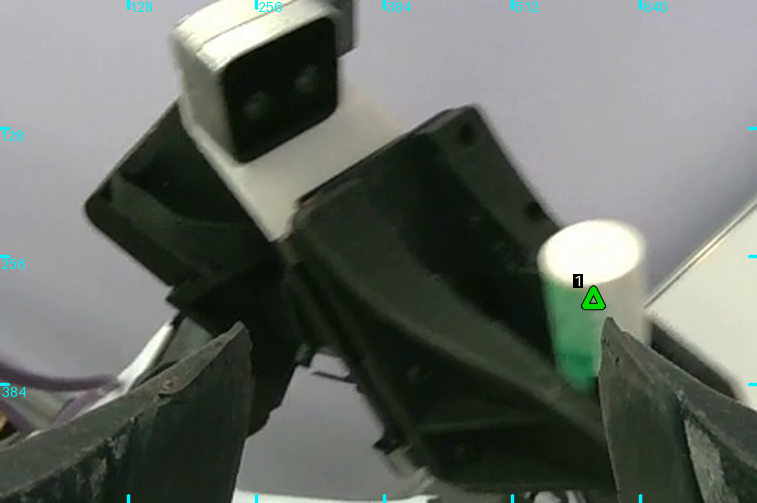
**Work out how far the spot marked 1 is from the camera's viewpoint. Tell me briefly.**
Somewhere near 168 millimeters.

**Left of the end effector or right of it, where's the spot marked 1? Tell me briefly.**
Right, I think.

